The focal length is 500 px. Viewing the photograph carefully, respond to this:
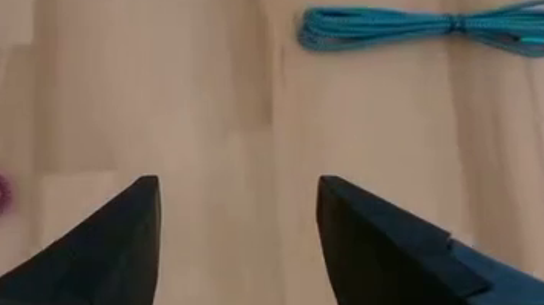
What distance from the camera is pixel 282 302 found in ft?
0.937

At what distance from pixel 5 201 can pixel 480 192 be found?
271 mm

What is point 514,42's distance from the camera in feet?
1.049

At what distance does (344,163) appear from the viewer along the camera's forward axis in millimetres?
300

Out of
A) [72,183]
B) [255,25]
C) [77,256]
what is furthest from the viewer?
[255,25]

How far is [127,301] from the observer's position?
0.238 feet

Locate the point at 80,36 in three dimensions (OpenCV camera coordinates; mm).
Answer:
(-114, -69, 279)

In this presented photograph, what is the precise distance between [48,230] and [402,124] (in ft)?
0.702

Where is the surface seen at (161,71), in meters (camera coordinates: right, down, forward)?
(-0.066, -0.048, 0.286)

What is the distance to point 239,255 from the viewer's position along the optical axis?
28.4 centimetres

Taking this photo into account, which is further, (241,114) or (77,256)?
(241,114)

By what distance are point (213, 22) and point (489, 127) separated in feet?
0.582

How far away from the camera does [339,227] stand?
98 mm

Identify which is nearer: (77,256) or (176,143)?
(77,256)

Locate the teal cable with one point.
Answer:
(440, 26)

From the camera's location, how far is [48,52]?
0.902 feet

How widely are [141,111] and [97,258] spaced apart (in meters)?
0.225

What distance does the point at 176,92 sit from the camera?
0.939 feet
